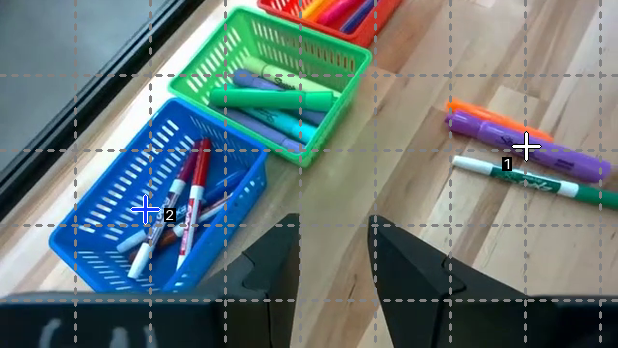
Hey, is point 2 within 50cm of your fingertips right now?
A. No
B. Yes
B.
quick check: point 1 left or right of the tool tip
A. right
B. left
A.
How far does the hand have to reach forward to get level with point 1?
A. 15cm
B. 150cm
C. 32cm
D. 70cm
A.
